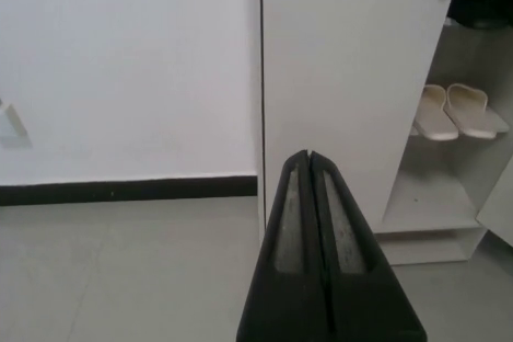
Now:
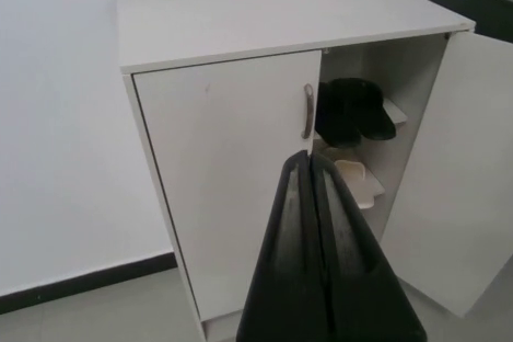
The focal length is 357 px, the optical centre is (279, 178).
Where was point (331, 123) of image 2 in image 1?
[471, 5]
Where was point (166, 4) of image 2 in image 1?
out of view
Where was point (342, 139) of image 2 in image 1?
[486, 19]
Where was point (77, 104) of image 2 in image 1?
out of view
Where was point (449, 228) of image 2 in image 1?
out of view
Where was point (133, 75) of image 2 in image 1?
out of view
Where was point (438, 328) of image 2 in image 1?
out of view
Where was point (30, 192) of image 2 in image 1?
[124, 67]
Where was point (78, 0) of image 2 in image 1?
out of view
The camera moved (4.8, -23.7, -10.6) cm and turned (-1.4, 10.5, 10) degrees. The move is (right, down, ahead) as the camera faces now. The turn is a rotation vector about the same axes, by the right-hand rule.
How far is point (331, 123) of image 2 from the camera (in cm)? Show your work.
Match in image 1: (471, 5)
Lens distortion: small
Corrected for the turn = (471, 5) rotated by (1.4, -10.5, -10) degrees = (365, -17)
Disparity in y = -17 − 123 = -140 px
Pixels from centre = -17 − 178 = -195 px
Depth = (focal length × move down − pixels from centre × move ahead) ÷ disparity = (357 × (-23.7) − (-195) × (-10.6)) ÷ (-140) = (-8460.9 − 2067) ÷ (-140) = -10527.9 ÷ (-140) = 75.2 cm
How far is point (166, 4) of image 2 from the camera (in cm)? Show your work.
Match in image 1: out of view, so can't triangulate
Estimated depth ≈ 63.0 cm
